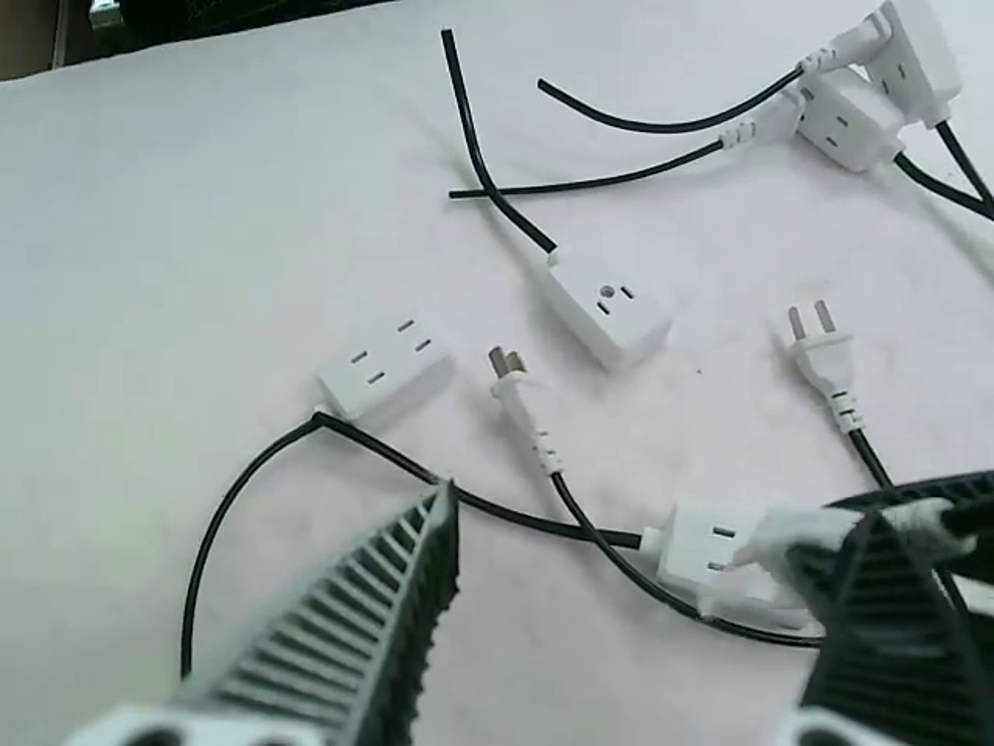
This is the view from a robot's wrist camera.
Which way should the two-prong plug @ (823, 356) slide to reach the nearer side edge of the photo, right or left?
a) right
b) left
a)

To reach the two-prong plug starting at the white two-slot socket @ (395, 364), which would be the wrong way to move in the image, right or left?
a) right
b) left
b)

